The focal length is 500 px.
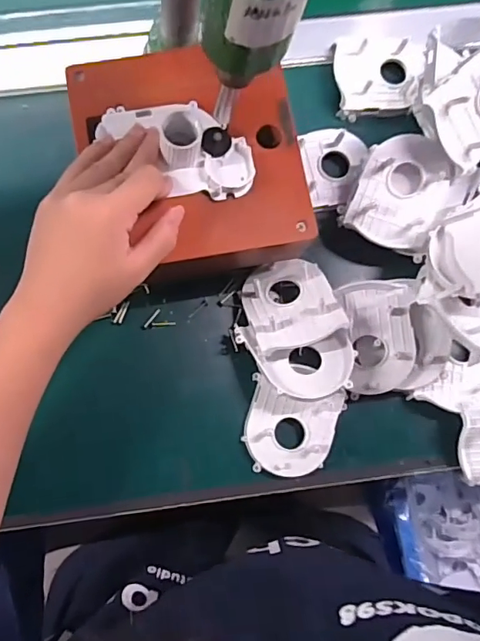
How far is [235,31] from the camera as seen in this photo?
9.10 inches

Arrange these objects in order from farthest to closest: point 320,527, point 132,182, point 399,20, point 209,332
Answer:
1. point 320,527
2. point 399,20
3. point 209,332
4. point 132,182

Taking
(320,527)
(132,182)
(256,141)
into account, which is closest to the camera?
(132,182)

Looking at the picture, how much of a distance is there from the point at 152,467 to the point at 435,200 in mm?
296

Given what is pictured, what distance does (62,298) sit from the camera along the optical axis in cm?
28.8

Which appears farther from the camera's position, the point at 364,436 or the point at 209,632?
the point at 364,436

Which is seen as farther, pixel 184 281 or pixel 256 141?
pixel 184 281

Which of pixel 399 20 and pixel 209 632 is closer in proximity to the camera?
pixel 209 632

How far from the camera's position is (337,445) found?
39.5 cm

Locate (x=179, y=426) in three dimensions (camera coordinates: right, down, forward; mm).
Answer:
(-49, 83, 377)

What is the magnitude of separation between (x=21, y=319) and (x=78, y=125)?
142mm

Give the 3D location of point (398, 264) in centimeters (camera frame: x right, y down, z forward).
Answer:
(12.1, -4.2, 42.9)

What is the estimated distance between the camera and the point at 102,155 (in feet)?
1.048

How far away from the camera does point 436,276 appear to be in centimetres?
39.5

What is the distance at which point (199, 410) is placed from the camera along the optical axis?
383 millimetres

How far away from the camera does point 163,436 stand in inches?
14.61

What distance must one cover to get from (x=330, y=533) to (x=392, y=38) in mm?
458

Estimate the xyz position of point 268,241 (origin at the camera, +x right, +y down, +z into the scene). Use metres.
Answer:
(0.016, -0.052, 0.357)

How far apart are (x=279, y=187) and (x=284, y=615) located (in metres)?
0.259

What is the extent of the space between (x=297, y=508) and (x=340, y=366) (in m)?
0.216

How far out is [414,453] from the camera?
411 mm

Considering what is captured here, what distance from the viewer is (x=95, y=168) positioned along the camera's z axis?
12.28 inches

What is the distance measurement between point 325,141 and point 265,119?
9.0 centimetres
